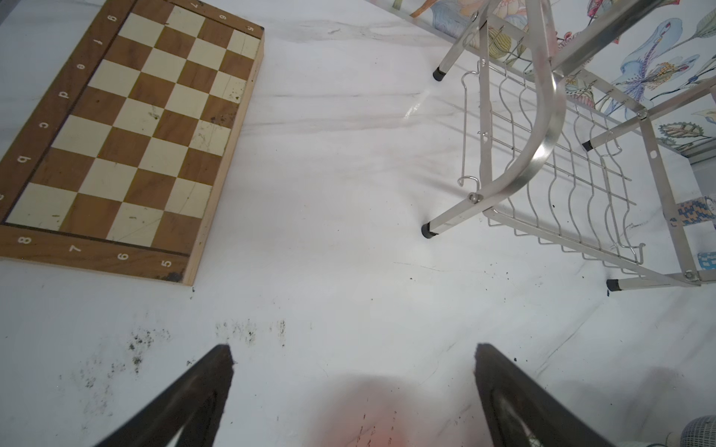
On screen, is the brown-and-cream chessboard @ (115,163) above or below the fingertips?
Above.

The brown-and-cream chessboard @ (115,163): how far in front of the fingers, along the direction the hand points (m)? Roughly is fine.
0.11 meters.

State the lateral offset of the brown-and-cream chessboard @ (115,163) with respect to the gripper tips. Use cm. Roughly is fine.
Left: 17 centimeters.

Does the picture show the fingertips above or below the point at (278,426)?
Above.

